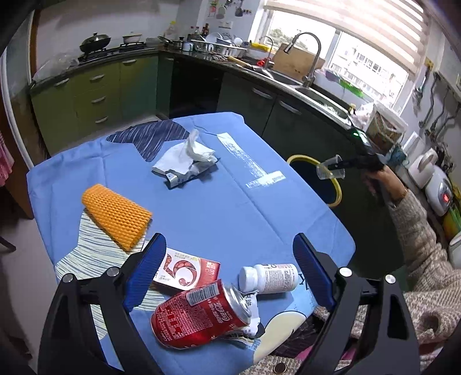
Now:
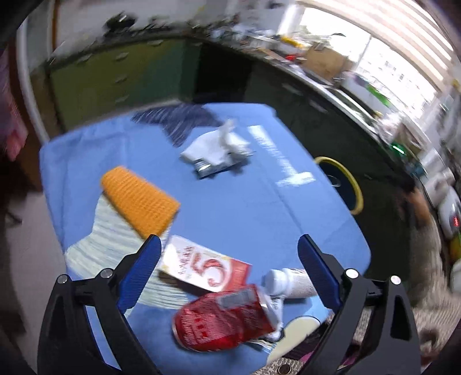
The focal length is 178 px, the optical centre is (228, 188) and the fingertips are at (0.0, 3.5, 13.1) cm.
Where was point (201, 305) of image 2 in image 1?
[173, 302]
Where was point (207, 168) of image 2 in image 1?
[175, 178]
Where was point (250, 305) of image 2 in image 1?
[215, 298]
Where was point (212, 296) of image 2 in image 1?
[182, 294]
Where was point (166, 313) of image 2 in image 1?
[147, 315]
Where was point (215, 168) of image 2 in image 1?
[183, 178]
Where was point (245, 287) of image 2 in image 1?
[212, 283]
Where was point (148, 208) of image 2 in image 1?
[124, 219]
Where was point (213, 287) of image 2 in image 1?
[185, 286]
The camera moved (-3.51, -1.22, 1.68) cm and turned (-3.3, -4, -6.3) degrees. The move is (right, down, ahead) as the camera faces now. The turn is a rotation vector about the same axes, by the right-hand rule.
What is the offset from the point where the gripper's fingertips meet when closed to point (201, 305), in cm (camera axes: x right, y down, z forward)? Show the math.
Same point in image 1: (173, 302)
Lens distortion: large, but it has little effect on this depth
Without the rotation = (173, 302) rotated by (3.3, 4, 6.3) degrees = (177, 280)
Shift in y = 280 - 305 = -25 px
Pixels from centre = 280 - 188 = 92 px
Depth = (focal length * move down - pixels from centre * move ahead) / shift = (178 * (-1.22) - 92 * 1.68) / (-25) = (-217.16 - 154.56) / (-25) = -371.72 / (-25) = 14.9 cm
Right of the camera ≈ -2.7 cm
Down from the camera ≈ 11.6 cm
Offset = (right, down, depth) - fingertips = (-2.7, 11.6, 14.9) - (0.0, 3.5, 13.1) = (-2.7, 8.1, 1.8) cm
Would closing now pinch that exact spot? no
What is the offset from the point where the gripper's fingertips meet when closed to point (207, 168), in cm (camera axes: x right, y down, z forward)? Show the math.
Same point in image 1: (175, 178)
Lens distortion: too large to triangulate
Depth ≈ 31.6 cm
Right of the camera = (x - centre x) * depth / focal length = (207 - 228) * 31.6 / 178 = -3.7 cm
Down from the camera = (y - centre y) * depth / focal length = (168 - 188) * 31.6 / 178 = -3.6 cm
Offset = (right, down, depth) - fingertips = (-3.7, -3.6, 31.6) - (0.0, 3.5, 13.1) = (-3.7, -7.1, 18.5) cm
Would closing now pinch that exact spot? no
